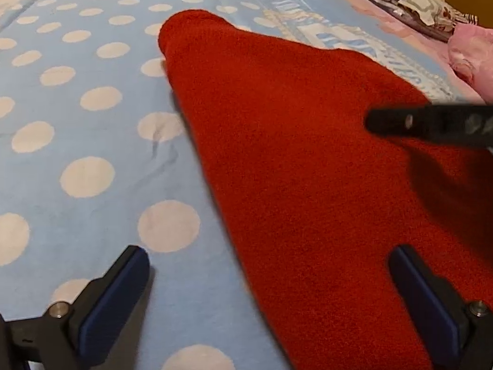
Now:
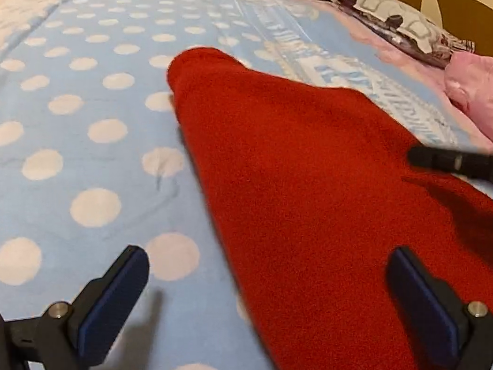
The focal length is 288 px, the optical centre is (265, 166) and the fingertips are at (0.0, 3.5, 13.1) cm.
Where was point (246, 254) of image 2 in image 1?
[247, 225]
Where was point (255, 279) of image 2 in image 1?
[256, 253]
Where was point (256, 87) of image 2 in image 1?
[251, 48]
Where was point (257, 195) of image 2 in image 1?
[256, 161]
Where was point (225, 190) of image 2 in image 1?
[222, 156]
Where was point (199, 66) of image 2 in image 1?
[190, 28]
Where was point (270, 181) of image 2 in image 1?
[269, 146]
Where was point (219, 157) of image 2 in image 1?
[215, 121]
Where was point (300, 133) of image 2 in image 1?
[299, 94]
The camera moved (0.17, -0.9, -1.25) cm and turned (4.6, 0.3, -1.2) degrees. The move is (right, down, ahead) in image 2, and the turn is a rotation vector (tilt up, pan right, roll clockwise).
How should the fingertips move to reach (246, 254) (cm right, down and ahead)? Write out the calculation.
Match in image 1: (247, 225)
Lens distortion: too large to triangulate
Depth ≈ 12.7 cm
Right of the camera = (x - centre x) * depth / focal length = (246 - 265) * 12.7 / 288 = -0.8 cm
Down from the camera = (y - centre y) * depth / focal length = (254 - 166) * 12.7 / 288 = 3.9 cm
From the fingertips = (right, down, depth) - fingertips = (-0.8, 3.9, 12.7) - (0.0, 3.5, 13.1) = (-0.8, 0.4, -0.4) cm
Between the fingers? yes
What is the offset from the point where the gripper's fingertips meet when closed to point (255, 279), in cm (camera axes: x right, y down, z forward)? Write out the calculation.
Match in image 1: (256, 253)
Lens distortion: small
Without the rotation = (256, 253) rotated by (-4.6, -0.3, 1.2) degrees = (252, 279)
Shift in x = 252 - 255 = -3 px, too small to triangulate
Depth ≈ 11.9 cm
Right of the camera ≈ -0.5 cm
Down from the camera ≈ 4.9 cm
From the fingertips = (right, down, depth) - fingertips = (-0.5, 4.9, 11.9) - (0.0, 3.5, 13.1) = (-0.5, 1.4, -1.2) cm
Between the fingers? maybe
